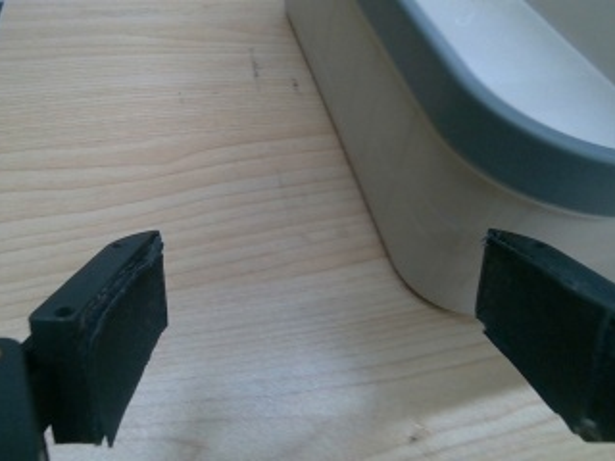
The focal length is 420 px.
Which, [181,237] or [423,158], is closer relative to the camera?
[423,158]

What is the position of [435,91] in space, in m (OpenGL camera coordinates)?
(0.031, 0.034, -0.103)

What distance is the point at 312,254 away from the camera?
171 mm

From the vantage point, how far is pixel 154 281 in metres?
0.089

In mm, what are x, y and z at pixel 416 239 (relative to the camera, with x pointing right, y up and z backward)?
(37, -3, -145)

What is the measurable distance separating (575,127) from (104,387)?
0.833ft

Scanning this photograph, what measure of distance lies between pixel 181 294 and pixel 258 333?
0.108 ft

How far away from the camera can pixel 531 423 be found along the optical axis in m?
0.141

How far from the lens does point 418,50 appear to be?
10.8 centimetres

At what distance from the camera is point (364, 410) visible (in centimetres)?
13.8

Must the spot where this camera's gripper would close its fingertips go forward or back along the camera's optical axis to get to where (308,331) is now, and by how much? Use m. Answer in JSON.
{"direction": "forward", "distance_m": 0.038}

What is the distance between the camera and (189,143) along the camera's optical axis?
0.659 ft

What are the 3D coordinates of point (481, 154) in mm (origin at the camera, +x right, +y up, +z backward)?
(39, 17, -96)

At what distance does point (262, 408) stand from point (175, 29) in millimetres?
231

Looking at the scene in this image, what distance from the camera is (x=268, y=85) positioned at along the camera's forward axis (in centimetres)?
23.2

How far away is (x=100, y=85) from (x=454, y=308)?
20.8 cm

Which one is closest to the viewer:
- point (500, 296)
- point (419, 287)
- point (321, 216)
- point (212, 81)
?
point (500, 296)

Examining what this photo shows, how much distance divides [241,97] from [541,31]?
0.207 metres

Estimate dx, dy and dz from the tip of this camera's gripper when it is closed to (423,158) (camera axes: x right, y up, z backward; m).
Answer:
(0.032, 0.029, -0.012)

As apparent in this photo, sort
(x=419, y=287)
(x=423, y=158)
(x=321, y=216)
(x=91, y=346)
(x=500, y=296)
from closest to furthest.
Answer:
(x=91, y=346) < (x=500, y=296) < (x=423, y=158) < (x=419, y=287) < (x=321, y=216)

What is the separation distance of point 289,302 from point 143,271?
0.269 ft

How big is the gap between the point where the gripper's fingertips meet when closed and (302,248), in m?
0.058

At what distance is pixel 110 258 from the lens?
81 mm

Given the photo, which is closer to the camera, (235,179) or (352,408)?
(352,408)

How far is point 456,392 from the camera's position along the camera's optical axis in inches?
5.70

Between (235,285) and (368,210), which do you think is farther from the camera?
(368,210)

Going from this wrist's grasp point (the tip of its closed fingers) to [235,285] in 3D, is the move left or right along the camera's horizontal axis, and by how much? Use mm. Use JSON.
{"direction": "left", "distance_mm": 30}
